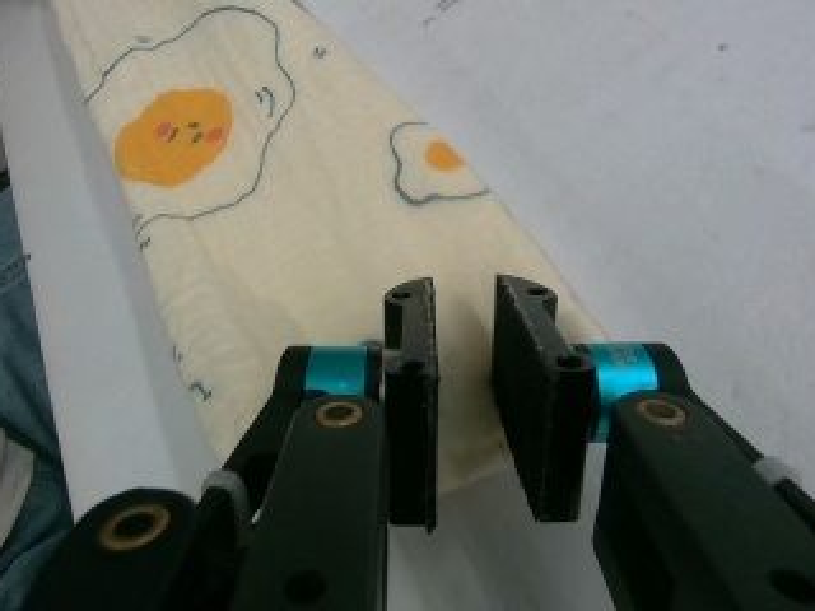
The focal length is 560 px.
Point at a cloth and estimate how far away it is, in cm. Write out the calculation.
Location: (306, 199)
Opposite edges: (152, 279), (467, 168)
Size in pixels = sqrt((467 - 152)**2 + (279 - 168)**2) = 334 px
Physical size ~ 9.2 cm
Depth = focal length * physical size / size in pixels = 560 * 9.2 / 334 = 15.4 cm
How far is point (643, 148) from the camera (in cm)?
13.1
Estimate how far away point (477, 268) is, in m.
0.129
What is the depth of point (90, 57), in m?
0.216
